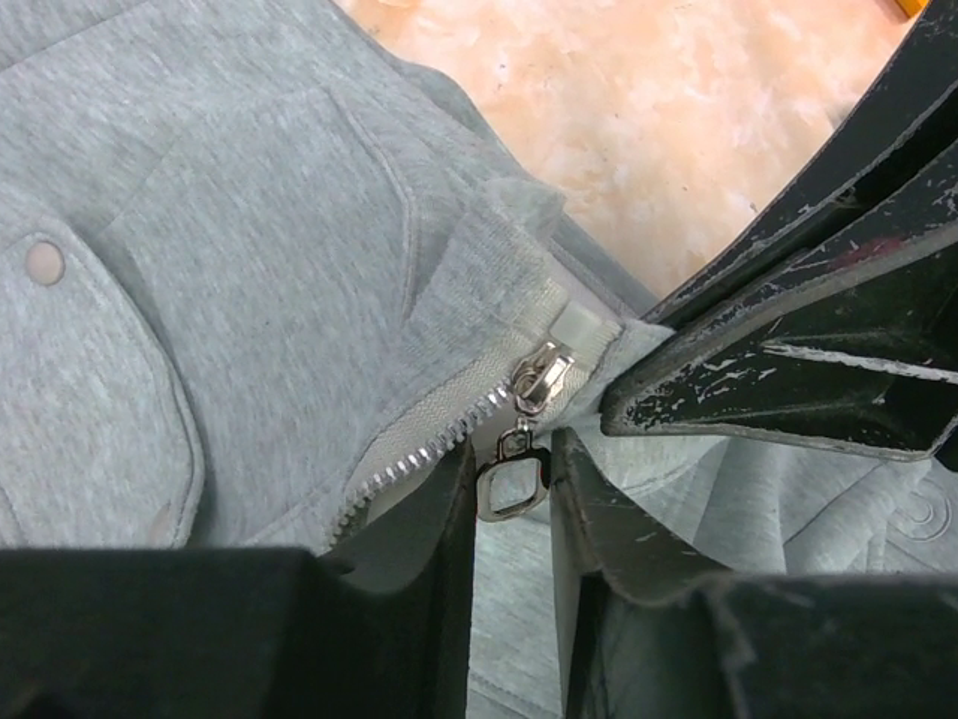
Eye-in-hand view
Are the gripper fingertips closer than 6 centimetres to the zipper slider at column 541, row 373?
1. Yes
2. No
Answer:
1. Yes
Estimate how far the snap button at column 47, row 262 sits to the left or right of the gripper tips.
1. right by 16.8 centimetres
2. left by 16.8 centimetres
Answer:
2. left by 16.8 centimetres
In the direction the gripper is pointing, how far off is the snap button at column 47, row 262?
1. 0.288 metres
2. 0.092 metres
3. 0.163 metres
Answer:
2. 0.092 metres
